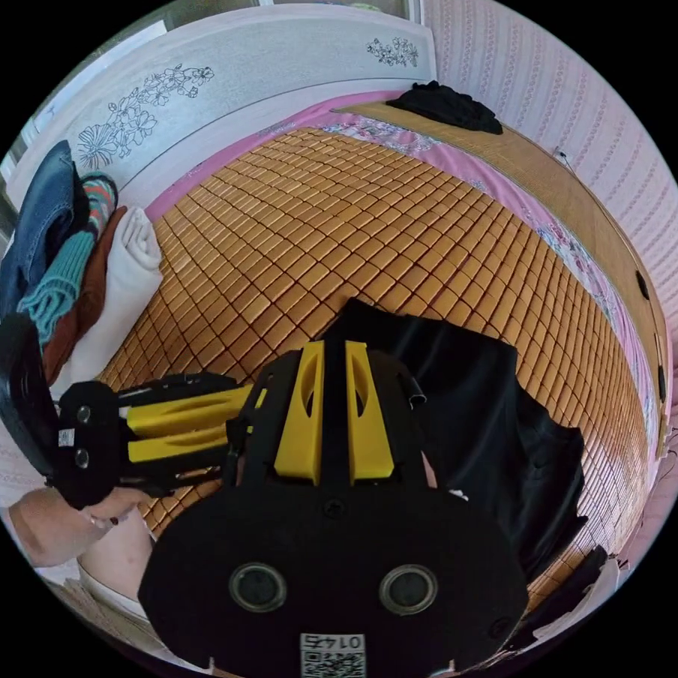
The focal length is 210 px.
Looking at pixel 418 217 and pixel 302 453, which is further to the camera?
pixel 418 217

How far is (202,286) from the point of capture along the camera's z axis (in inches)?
11.30

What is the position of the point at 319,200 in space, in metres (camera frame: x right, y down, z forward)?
(-0.034, -0.245, 0.327)

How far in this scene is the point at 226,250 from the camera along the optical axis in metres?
0.31

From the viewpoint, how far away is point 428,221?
0.30 meters

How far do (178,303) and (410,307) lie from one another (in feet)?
1.16

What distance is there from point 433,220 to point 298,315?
26.6 cm

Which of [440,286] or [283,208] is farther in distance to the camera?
[283,208]

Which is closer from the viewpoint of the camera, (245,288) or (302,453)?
(302,453)

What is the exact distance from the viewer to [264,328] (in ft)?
0.84

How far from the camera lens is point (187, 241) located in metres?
0.33

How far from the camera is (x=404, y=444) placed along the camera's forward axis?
64 millimetres

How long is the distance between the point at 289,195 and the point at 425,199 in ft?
0.83

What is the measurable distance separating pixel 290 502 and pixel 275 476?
0.047 feet

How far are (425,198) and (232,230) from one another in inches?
13.95

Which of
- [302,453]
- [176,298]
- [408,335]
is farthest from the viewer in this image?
[176,298]

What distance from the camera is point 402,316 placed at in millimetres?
243

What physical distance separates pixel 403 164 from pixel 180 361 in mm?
566

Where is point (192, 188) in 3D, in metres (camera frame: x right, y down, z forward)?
(-0.392, -0.407, 0.396)

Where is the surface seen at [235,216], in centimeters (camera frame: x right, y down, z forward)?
(-19.7, -23.5, 33.4)

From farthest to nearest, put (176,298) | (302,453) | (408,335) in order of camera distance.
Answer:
(176,298)
(408,335)
(302,453)

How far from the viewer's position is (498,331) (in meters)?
0.23

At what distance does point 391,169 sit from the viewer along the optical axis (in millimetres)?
351
